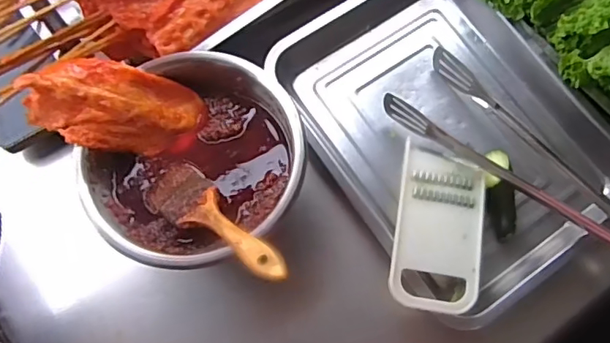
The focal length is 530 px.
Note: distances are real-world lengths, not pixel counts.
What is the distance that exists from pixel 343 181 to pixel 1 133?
34.7cm

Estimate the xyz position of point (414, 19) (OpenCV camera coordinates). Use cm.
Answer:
(12.6, -17.4, 59.9)

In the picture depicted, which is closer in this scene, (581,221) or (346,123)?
(581,221)

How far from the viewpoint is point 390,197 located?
1.792 feet

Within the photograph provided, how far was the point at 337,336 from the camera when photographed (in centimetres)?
53.5

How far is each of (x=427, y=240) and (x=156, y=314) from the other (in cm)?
27.5

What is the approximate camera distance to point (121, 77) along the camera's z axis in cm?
50.5

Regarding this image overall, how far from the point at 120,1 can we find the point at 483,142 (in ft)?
1.268

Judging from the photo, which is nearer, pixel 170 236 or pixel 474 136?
pixel 170 236

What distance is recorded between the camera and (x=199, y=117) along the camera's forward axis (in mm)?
538

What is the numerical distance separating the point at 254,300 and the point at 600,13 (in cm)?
44.1

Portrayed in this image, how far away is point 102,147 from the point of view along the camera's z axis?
50.9 cm

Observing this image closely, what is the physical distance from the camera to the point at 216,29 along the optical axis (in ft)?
1.843

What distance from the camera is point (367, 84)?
1.918 feet

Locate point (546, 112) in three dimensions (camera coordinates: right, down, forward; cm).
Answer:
(26.0, -6.4, 54.0)

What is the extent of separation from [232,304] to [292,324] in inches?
2.45

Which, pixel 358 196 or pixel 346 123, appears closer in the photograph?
pixel 358 196

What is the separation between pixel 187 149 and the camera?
1.725ft

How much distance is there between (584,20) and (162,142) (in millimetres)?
427

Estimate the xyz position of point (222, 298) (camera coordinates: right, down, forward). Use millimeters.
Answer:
(-80, 127, 539)

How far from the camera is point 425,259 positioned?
47.6 cm
